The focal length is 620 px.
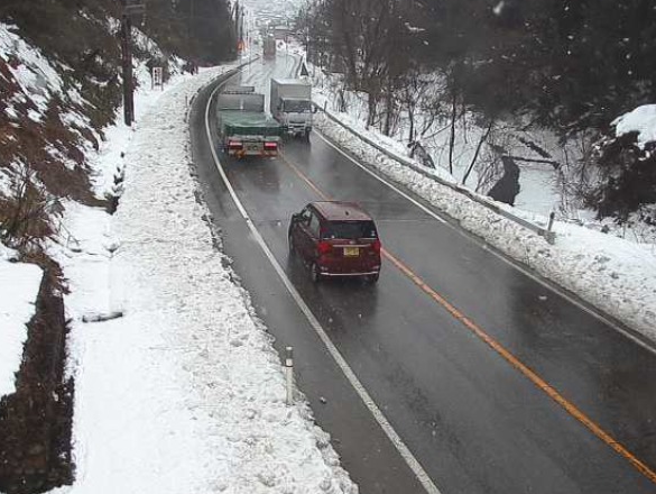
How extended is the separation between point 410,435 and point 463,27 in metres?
46.0

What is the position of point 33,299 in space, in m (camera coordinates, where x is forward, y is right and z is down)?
(8.34, -4.02, 0.71)

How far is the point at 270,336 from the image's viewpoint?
11.3 metres

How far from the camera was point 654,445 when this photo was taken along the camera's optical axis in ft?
28.6

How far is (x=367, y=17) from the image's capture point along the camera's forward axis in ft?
144

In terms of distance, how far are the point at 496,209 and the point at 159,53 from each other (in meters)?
48.0

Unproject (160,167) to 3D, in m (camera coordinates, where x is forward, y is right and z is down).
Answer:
(21.67, -5.89, -2.79)

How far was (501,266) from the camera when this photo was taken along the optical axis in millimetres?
15519

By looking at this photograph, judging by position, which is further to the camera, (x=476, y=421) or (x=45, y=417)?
(x=476, y=421)

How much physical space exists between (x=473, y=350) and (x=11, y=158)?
1161cm

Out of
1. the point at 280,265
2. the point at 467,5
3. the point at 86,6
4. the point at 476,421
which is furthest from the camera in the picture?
the point at 467,5

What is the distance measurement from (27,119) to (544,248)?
49.6 ft

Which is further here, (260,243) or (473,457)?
(260,243)

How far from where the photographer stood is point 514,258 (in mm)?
16117

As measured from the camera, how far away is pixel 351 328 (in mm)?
11894

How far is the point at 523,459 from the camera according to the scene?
8287mm

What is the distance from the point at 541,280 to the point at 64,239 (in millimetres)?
10991

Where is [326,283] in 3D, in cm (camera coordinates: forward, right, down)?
(1406, -3, 83)

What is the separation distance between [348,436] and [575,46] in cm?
3079

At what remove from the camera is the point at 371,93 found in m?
41.8

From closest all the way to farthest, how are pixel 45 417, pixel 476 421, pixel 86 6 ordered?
1. pixel 45 417
2. pixel 476 421
3. pixel 86 6

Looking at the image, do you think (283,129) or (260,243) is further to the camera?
(283,129)

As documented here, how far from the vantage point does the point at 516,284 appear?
1439cm
